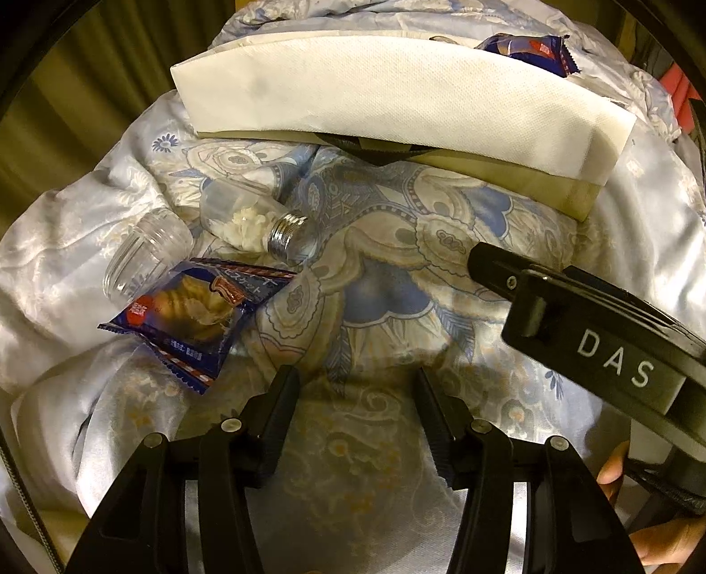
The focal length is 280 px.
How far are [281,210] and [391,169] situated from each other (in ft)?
0.259

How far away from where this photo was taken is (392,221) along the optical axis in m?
0.151

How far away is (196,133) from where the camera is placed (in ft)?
0.649

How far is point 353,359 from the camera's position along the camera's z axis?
0.384 ft

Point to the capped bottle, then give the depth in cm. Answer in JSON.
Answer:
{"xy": [257, 224], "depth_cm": 15.5}

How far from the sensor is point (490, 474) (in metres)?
0.053

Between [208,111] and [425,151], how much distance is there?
16.5cm

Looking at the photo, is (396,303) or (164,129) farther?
(164,129)

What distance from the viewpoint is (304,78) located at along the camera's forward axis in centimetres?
12.2

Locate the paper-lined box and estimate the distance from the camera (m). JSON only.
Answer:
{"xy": [571, 194], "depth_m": 0.159}

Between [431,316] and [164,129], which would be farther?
[164,129]

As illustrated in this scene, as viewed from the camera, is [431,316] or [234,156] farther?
[234,156]

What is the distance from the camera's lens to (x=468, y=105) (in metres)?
0.111

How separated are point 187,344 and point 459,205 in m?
0.167

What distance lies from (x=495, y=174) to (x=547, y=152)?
52mm

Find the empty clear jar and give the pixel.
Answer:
(145, 253)

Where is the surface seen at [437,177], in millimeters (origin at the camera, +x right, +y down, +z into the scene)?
(57, -75, 170)

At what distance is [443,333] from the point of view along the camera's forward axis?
121 mm

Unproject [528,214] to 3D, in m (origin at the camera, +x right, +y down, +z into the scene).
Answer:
(0.127, -0.055, 0.166)

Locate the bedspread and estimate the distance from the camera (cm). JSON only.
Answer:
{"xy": [387, 284], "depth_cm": 13.2}

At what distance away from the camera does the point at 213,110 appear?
0.517 ft
